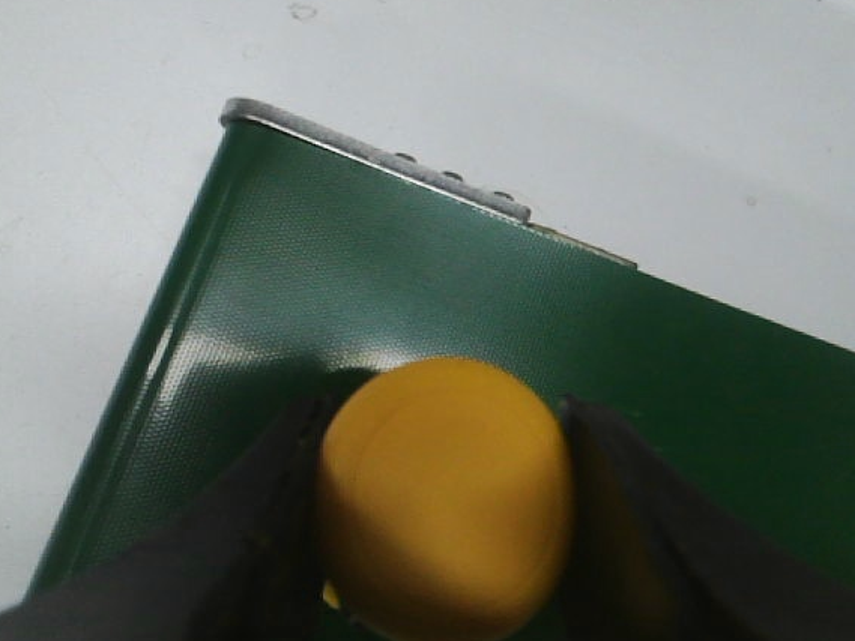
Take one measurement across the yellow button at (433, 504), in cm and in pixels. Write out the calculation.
Real span ~ 3.7 cm
Edges: (317, 504), (571, 504)
Apparent span = 571 - 317 = 254 px
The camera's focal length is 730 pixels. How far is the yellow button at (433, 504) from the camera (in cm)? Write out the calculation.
Distance = focal length * real span / apparent span = 730 * 3.7 / 254 = 10.6 cm
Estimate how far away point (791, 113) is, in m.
0.30
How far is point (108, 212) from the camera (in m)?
0.23
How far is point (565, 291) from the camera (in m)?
0.19
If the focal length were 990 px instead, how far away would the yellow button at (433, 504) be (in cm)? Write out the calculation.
Distance = focal length * real span / apparent span = 990 * 3.7 / 254 = 14.4 cm
